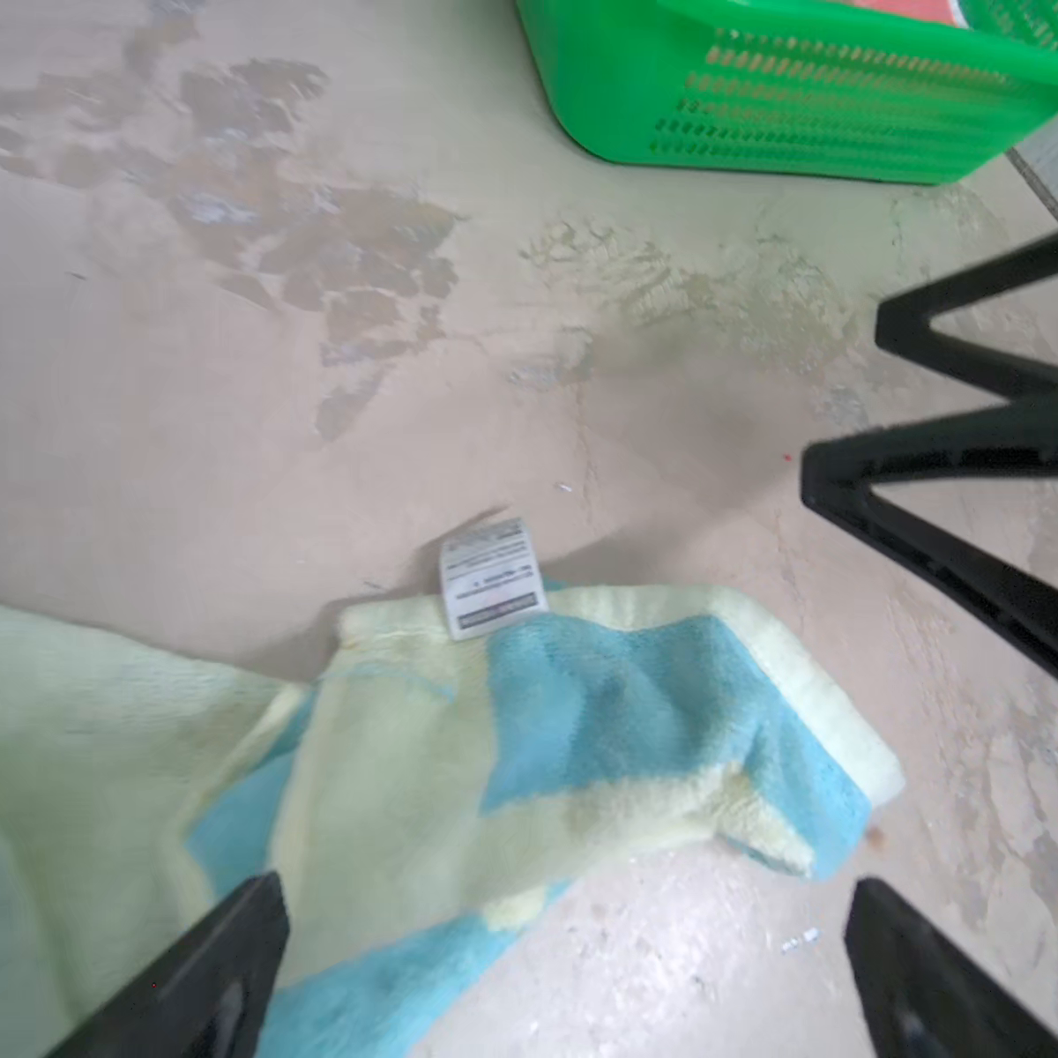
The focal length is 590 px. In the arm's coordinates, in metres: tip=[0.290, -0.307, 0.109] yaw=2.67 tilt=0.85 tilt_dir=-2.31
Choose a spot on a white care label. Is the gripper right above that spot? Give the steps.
White care label: at (491, 575)
Spot straight below the gripper: (494, 813)
Offset right in the image ≈ 0.001 m
Offset up in the image ≈ 0.061 m
Image right, in the arm's axes = (cos(yaw), sin(yaw)) = (cos(2.67), sin(2.67)) = (-0.891, 0.454)
Image up, in the arm's axes = (-sin(yaw), cos(yaw)) = (-0.454, -0.891)
Move = offset right * image right + offset up * image up = 0.001 * (-0.891, 0.454) + 0.061 * (-0.454, -0.891) = (-0.029, -0.054) m
Goal = tip + move = (0.290, -0.307) + (-0.029, -0.054) = (0.261, -0.361) m
Length of the move = sqrt((-0.029)^2 + (-0.054)^2) = 0.061 m
Lined up (within 0.02 m)? 0.061 >= 0.02, so no
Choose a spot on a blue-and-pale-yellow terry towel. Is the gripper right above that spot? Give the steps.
Blue-and-pale-yellow terry towel: at (433, 784)
Spot straight below the gripper: (494, 813)
Offset right in the image ≈ -0.014 m
Offset up in the image ≈ 0.006 m
Image right, in the arm's axes = (cos(yaw), sin(yaw)) = (cos(2.67), sin(2.67)) = (-0.891, 0.454)
Image up, in the arm's axes = (-sin(yaw), cos(yaw)) = (-0.454, -0.891)
Move = offset right * image right + offset up * image up = -0.014 * (-0.891, 0.454) + 0.006 * (-0.454, -0.891) = (0.010, -0.012) m
Goal = tip + move = (0.290, -0.307) + (0.010, -0.012) = (0.300, -0.319) m
Length of the move = sqrt(0.010^2 + (-0.012)^2) = 0.016 m
Lined up (within 0.02 m)? 0.016 < 0.02, so yes
